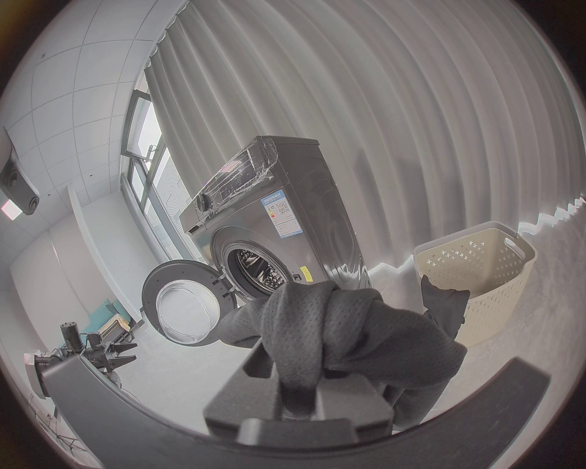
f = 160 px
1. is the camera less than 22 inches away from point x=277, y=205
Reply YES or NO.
YES
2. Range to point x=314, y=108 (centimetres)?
Around 68.4 centimetres
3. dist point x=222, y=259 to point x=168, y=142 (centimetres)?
Around 141.2 centimetres
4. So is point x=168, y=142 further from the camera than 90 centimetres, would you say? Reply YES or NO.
YES
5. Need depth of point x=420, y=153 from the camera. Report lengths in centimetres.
Around 54.1 centimetres
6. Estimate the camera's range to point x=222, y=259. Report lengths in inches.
Around 24.9 inches
